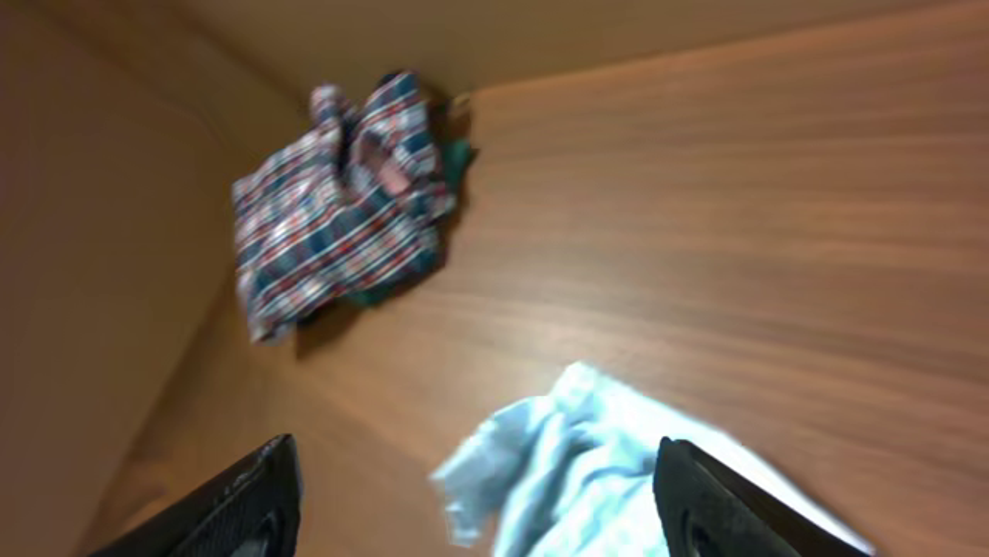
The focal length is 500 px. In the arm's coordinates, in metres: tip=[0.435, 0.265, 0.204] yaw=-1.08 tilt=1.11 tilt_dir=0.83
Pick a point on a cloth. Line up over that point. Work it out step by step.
Cloth: pixel (345, 198)
Spot straight below the gripper: (733, 545)
Gap right in the picture ≈ -0.255 m
Gap up in the picture ≈ 0.291 m
Picture right, in the arm's axes = (cos(yaw), sin(yaw)) = (cos(-1.08), sin(-1.08)) = (0.471, -0.882)
Picture up, in the arm's axes = (-sin(yaw), cos(yaw)) = (0.882, 0.471)
Move = gap right * picture right + gap up * picture up = -0.255 * (0.471, -0.882) + 0.291 * (0.882, 0.471) = (0.137, 0.362) m
New position = tip + move = (0.435, 0.265) + (0.137, 0.362) = (0.572, 0.627) m
Length of the move = sqrt(0.137^2 + 0.362^2) = 0.387 m
Lined up before moving (within 0.02 m)? 0.387 >= 0.02, so no
